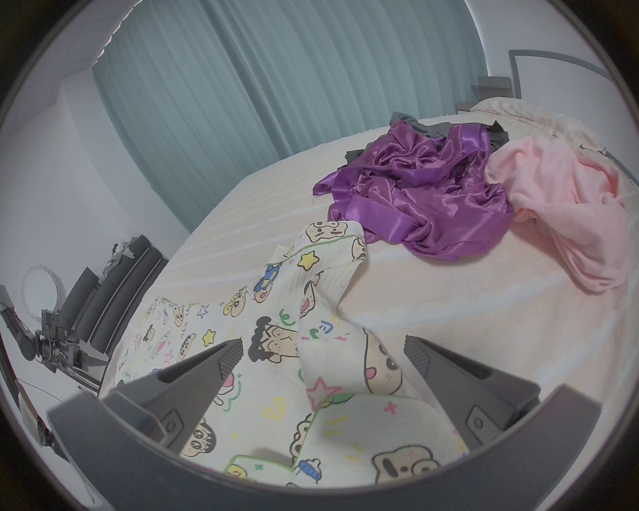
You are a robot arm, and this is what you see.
Q: I'd like the distance from the camera to the spot at pixel <239, 130>. [cm] Digits only.
A: 109.1
Q: How far do you reckon the spot at pixel <283, 144> is from the spot at pixel <417, 149> (cm)? Digits only.
A: 124.4
Q: Checking: how far is the spot at pixel <335, 382> from the spot at pixel <451, 217> (cm)? Digits only.
A: 18.7
Q: What's the depth to the spot at pixel <451, 217> (cm)? Digits only.
A: 15.1
Q: What distance is the spot at pixel <283, 144> from the camera at (cm)? Digits only.
A: 115.6
Q: Is the spot at pixel <335, 382> nearer to the point the photo was taken from than the spot at pixel <417, 149>?
A: Yes.
